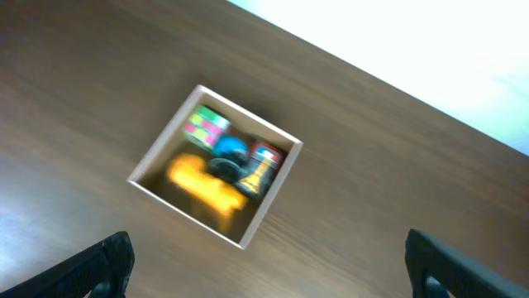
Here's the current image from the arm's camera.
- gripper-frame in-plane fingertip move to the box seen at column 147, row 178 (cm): 19.2 left, 15.8 down
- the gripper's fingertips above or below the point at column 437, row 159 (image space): below
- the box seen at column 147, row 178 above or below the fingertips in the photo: above
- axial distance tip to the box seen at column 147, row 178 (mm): 309
